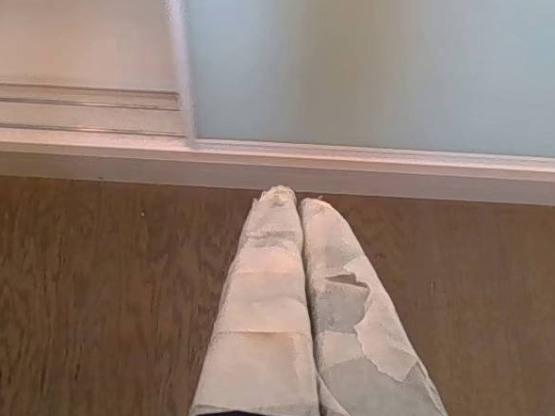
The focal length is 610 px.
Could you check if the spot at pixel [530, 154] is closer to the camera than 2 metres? yes
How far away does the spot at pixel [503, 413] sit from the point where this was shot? 696 millimetres, roughly.
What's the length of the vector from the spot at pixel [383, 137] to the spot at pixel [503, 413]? roughly 347 millimetres
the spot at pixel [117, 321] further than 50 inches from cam no
